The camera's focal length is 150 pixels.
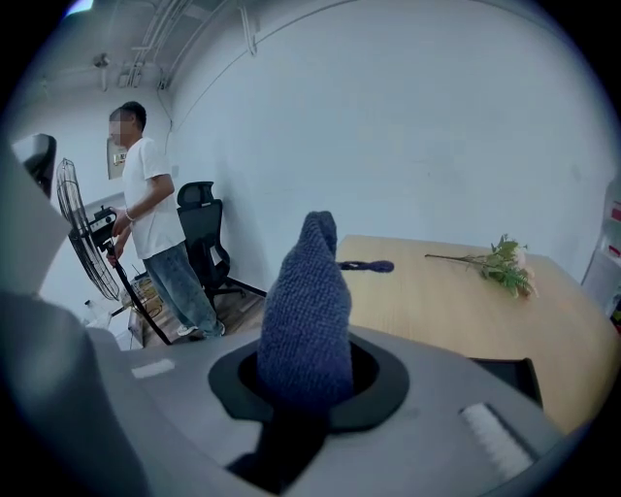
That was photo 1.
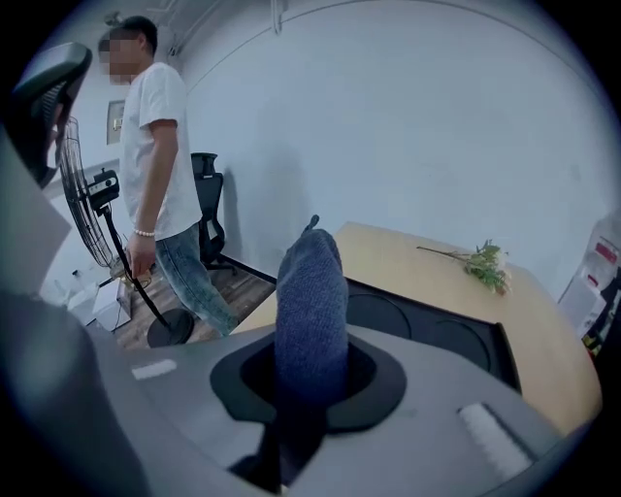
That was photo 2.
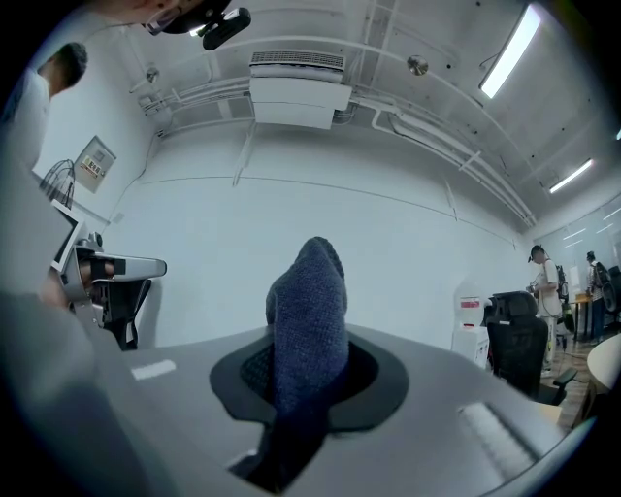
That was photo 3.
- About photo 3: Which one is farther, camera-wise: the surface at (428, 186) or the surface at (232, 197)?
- Farther: the surface at (428, 186)
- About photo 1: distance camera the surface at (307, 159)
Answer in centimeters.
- Around 70.1 centimetres.
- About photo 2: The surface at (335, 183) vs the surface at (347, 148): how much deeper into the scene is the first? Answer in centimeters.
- 10.7 centimetres behind.
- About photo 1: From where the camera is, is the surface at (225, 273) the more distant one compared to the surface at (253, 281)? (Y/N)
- N
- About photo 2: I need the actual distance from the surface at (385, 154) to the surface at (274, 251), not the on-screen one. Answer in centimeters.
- Around 98.1 centimetres.
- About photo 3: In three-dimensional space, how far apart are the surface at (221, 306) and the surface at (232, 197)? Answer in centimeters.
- Roughly 94.5 centimetres in a straight line.
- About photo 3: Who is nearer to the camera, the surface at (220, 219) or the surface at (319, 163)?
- The surface at (220, 219) is closer to the camera.
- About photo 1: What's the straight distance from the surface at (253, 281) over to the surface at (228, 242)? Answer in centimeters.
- Around 45.7 centimetres.
